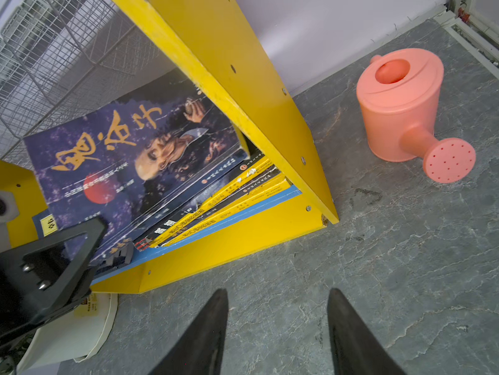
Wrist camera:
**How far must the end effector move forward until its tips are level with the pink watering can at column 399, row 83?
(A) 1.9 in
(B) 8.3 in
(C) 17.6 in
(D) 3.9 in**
B

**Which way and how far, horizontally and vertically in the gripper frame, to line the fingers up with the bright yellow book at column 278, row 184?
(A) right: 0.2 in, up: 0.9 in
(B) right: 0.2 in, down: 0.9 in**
B

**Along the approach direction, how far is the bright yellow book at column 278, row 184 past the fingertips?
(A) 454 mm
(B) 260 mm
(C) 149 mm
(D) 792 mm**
C

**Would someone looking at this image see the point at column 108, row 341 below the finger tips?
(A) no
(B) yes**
B

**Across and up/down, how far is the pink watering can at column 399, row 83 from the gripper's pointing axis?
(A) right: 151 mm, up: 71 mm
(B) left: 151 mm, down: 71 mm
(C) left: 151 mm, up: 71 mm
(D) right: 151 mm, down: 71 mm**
A

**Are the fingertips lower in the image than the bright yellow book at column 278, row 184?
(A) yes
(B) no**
A

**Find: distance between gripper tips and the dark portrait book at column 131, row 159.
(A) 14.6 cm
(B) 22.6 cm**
B

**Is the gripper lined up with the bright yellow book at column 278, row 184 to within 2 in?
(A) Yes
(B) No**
A

